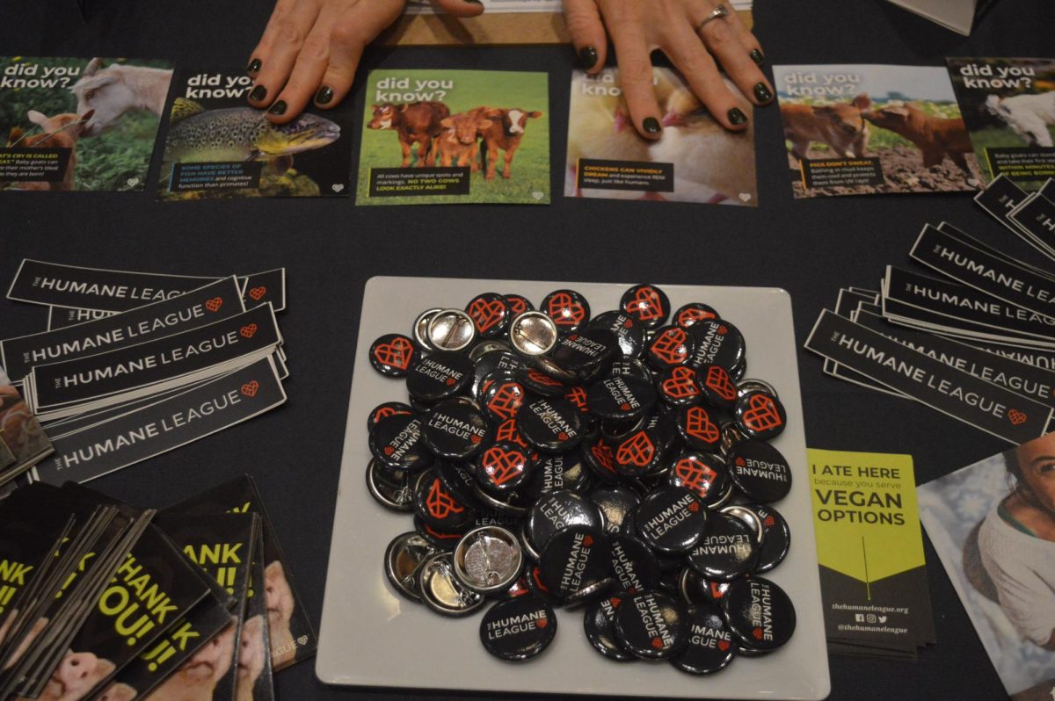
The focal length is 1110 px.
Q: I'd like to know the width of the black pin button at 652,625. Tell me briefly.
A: Around 2.9 centimetres across.
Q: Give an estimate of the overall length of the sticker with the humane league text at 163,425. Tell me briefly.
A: 12.5 centimetres or so.
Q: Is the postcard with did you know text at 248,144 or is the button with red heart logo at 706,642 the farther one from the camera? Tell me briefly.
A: I think the postcard with did you know text.
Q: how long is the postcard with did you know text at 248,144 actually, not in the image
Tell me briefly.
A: My estimate is 10.2 centimetres.
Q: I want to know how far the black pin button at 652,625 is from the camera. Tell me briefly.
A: It's 43.6 centimetres away.
